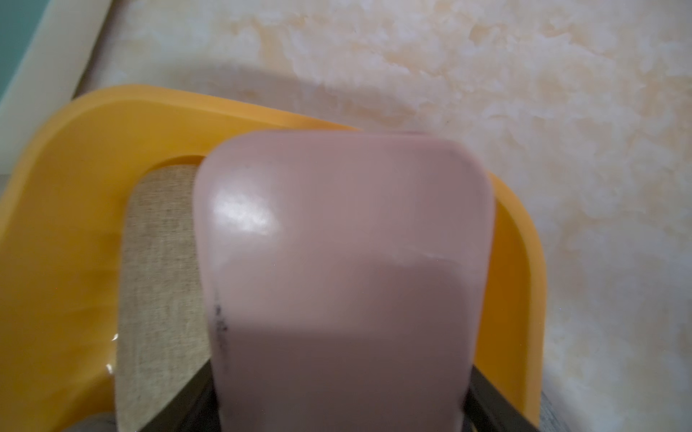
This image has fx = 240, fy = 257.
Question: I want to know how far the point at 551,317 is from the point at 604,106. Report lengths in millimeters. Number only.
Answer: 171

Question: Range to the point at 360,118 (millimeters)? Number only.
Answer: 195

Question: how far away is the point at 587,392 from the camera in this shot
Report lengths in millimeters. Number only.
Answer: 171

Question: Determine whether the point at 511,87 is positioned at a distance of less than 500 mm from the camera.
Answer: yes

